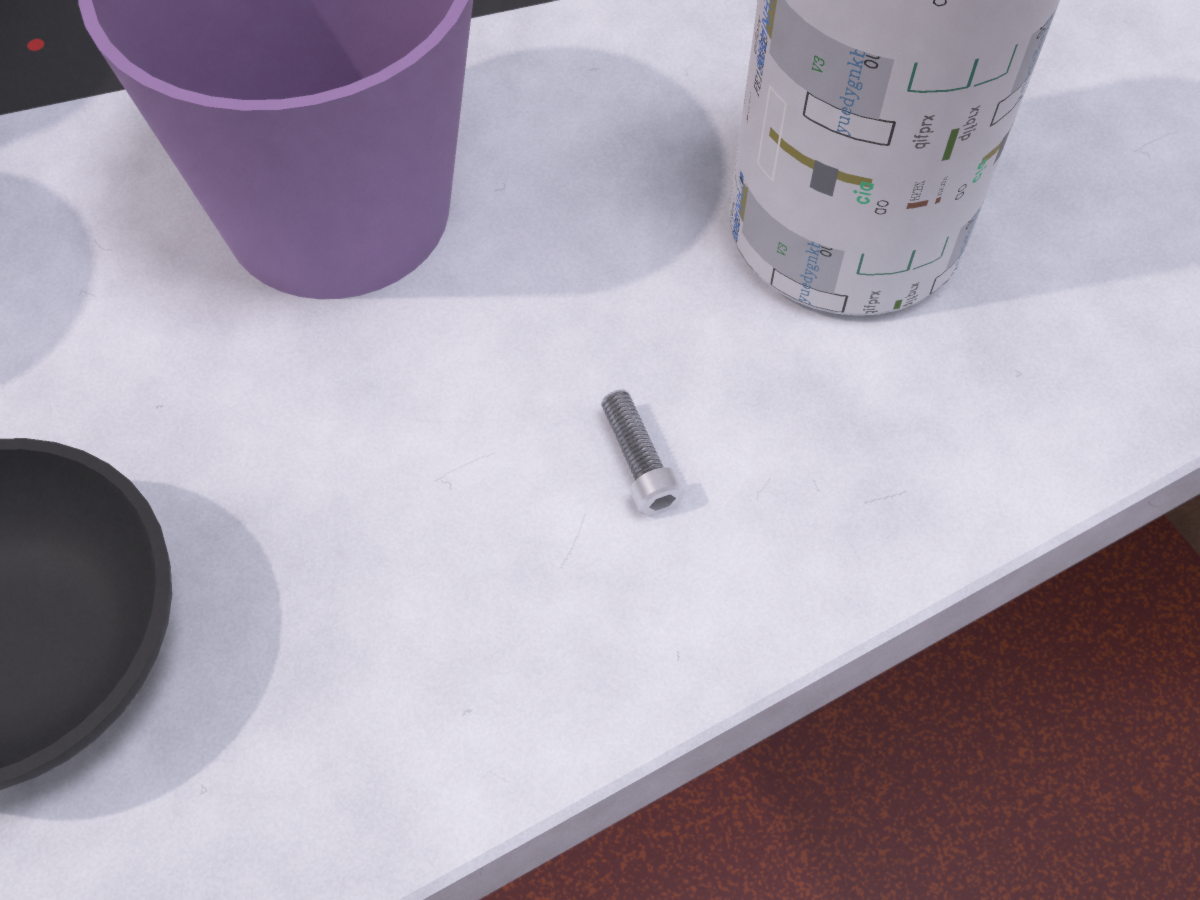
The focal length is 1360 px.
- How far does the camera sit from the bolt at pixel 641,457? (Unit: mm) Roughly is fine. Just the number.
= 334
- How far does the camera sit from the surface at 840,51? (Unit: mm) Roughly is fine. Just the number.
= 290
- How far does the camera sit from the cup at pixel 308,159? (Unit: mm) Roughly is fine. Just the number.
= 308
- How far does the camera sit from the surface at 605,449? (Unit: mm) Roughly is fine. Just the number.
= 346
